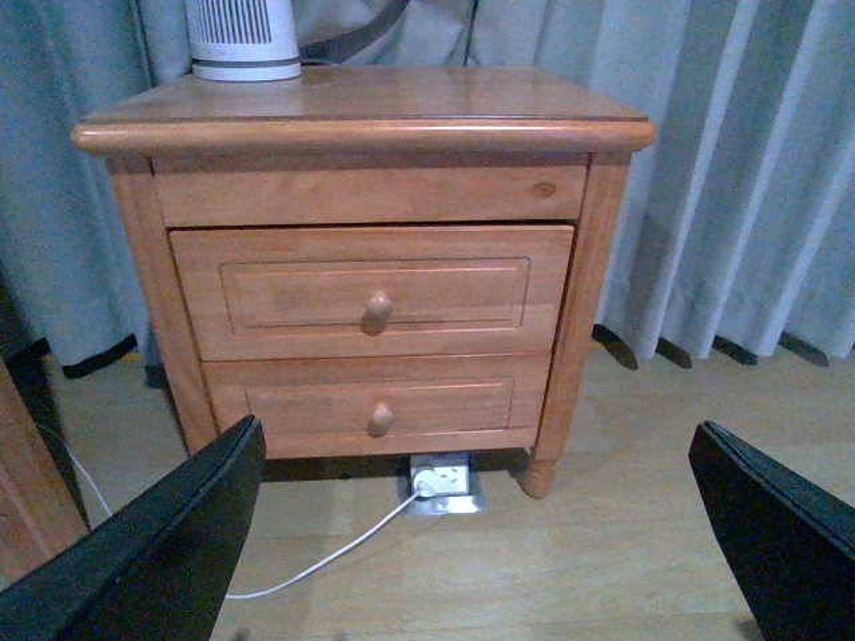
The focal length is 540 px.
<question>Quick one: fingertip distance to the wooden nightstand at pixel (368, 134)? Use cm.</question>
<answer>36 cm.</answer>
